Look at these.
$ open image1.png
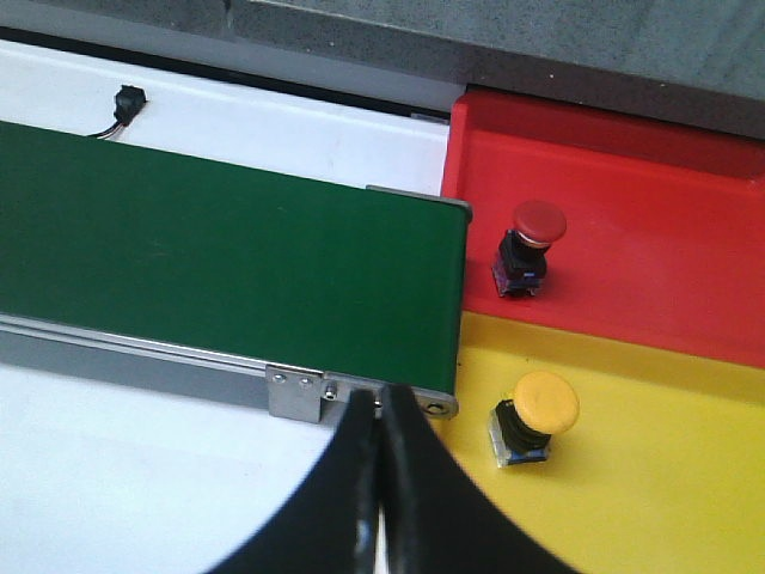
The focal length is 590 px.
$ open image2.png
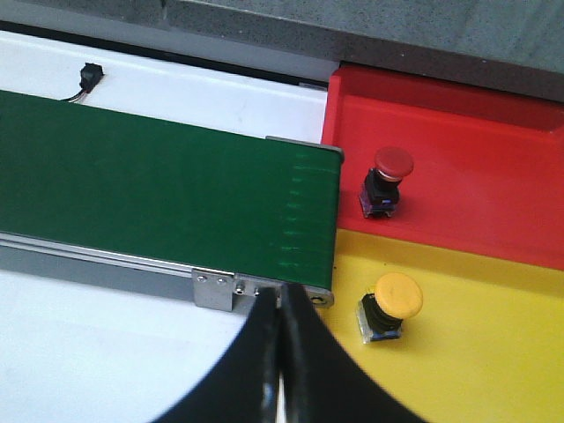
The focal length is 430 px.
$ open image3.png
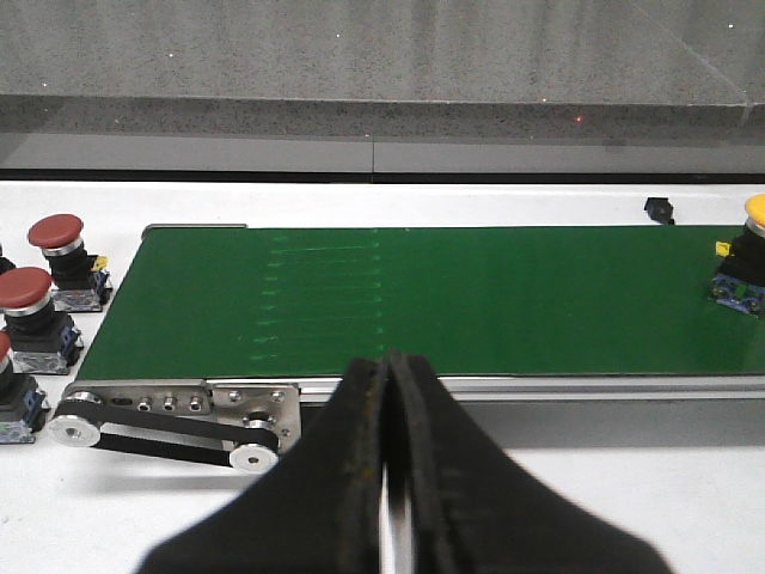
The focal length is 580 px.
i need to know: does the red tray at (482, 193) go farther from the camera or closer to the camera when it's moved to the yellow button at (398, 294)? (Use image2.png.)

closer

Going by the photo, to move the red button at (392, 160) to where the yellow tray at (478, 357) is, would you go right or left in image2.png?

right

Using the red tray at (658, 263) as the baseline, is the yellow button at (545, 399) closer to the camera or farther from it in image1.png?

closer

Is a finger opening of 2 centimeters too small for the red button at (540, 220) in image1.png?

Yes

